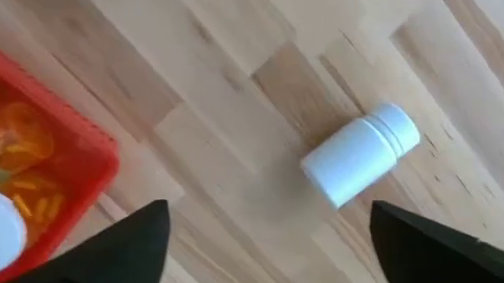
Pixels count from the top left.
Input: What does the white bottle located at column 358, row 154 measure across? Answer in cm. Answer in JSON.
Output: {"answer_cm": 3.9}
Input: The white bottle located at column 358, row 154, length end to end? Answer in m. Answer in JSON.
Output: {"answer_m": 0.071}
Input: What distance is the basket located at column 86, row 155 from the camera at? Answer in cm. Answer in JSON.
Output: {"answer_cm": 23.7}
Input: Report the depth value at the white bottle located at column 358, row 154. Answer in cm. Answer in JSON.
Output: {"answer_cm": 21.1}
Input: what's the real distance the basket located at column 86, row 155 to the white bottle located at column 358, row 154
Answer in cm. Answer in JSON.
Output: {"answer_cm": 18.3}
